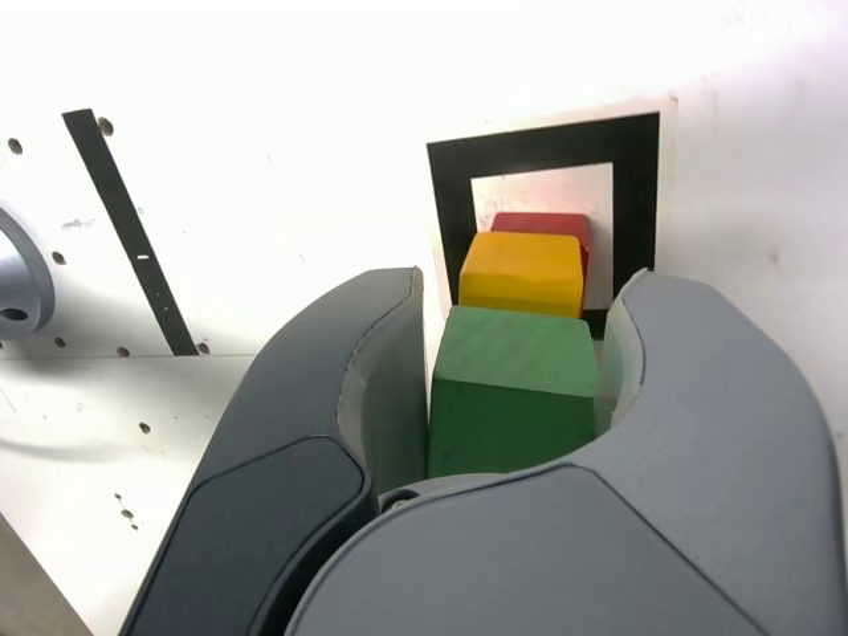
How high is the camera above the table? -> 23.7 cm
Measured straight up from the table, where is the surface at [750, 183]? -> 0.0 cm
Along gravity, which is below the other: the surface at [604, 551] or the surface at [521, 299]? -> the surface at [521, 299]
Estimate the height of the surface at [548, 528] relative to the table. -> 19.7 cm
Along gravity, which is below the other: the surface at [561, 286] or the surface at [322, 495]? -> the surface at [561, 286]
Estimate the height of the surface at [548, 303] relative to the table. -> 8.3 cm
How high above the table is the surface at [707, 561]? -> 19.8 cm
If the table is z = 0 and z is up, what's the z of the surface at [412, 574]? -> 20.4 cm
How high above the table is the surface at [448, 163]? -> 0.0 cm
